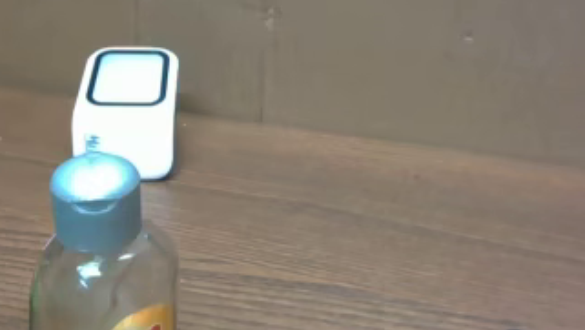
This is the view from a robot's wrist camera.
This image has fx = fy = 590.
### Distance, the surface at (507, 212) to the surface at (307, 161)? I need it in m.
0.178

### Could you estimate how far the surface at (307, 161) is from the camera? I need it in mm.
578

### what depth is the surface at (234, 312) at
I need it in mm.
379

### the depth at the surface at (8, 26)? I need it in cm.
67.7

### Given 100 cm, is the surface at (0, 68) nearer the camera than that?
Yes

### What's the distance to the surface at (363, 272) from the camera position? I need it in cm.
42.8

